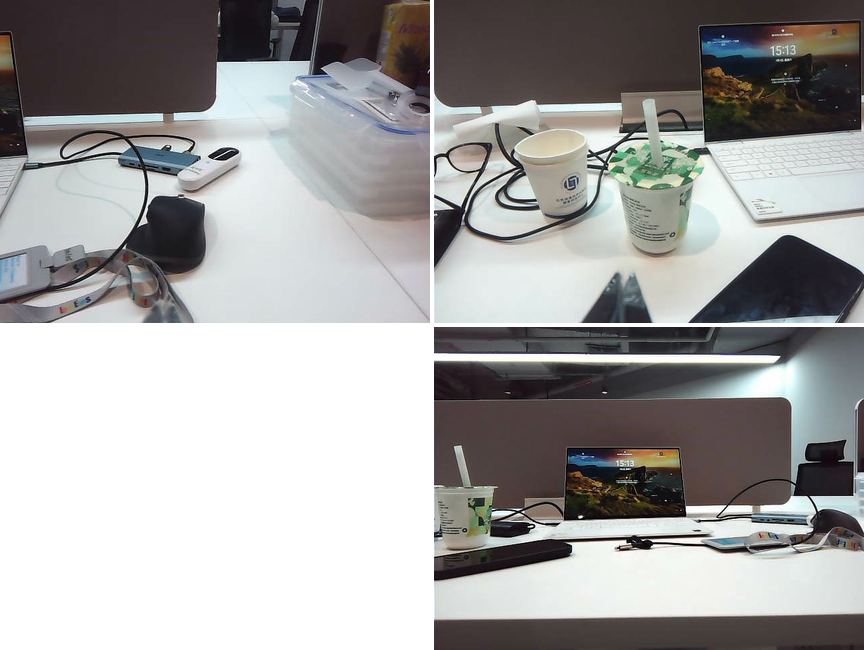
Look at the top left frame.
For alignment with the hub at 158,159, the direction of travel is left.
Depth-wise, along the approach, the hub at 158,159 lies in front of the fingers by 0.41 m.
